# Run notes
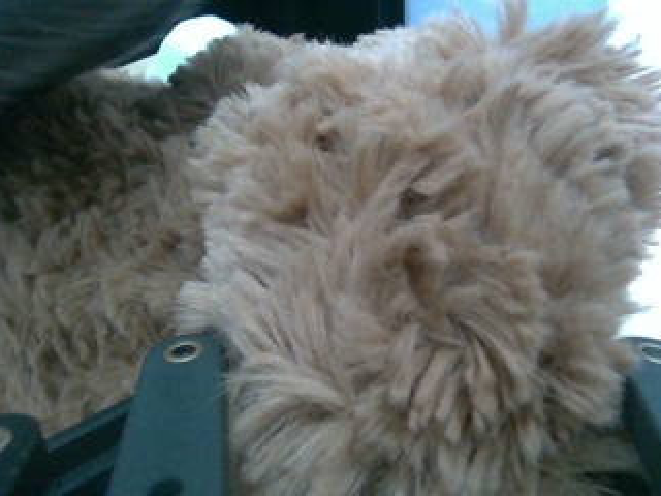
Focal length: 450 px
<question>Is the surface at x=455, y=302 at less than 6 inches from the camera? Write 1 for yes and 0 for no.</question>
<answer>1</answer>
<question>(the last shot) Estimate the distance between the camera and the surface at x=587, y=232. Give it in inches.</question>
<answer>2.8 inches</answer>
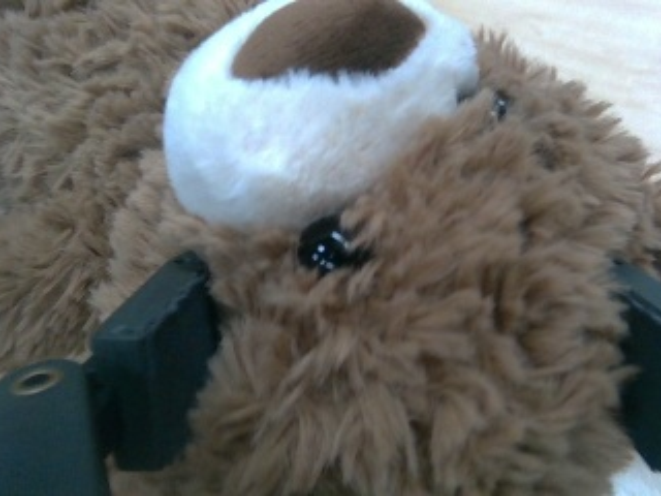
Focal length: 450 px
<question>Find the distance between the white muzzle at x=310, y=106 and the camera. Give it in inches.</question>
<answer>3.1 inches</answer>
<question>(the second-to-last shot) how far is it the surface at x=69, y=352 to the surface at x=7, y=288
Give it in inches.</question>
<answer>1.1 inches</answer>
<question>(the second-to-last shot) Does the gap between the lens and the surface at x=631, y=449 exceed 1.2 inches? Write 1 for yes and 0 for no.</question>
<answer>1</answer>
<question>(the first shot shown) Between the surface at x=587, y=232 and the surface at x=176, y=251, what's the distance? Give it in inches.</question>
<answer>3.6 inches</answer>
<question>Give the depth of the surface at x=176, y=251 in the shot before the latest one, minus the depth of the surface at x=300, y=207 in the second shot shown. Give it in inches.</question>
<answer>1.5 inches</answer>
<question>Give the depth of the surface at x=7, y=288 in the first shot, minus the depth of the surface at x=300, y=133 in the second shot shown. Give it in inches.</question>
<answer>2.2 inches</answer>
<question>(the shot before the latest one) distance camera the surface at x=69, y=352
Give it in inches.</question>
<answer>4.9 inches</answer>
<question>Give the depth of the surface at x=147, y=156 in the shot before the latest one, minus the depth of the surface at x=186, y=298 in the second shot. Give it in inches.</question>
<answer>2.1 inches</answer>
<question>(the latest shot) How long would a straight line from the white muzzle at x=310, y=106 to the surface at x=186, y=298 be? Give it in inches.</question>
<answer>1.5 inches</answer>
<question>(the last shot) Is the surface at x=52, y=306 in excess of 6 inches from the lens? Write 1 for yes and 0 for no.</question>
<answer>0</answer>
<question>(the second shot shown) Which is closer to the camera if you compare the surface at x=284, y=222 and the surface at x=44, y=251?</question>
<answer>the surface at x=284, y=222</answer>
